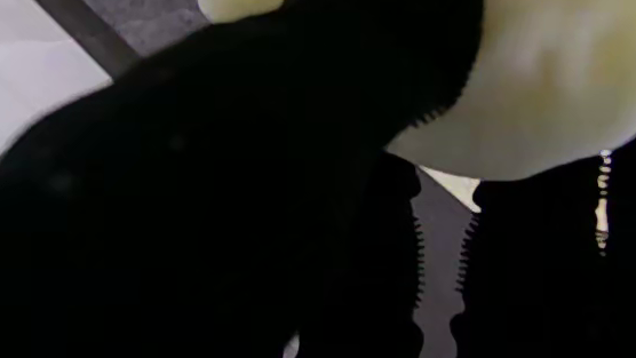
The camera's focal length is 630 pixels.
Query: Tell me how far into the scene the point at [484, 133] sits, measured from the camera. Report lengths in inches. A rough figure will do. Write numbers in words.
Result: three inches
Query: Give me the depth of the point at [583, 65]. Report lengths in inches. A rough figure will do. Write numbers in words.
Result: three inches
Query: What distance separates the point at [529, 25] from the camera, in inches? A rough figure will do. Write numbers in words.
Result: three inches
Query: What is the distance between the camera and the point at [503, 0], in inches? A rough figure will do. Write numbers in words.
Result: three inches
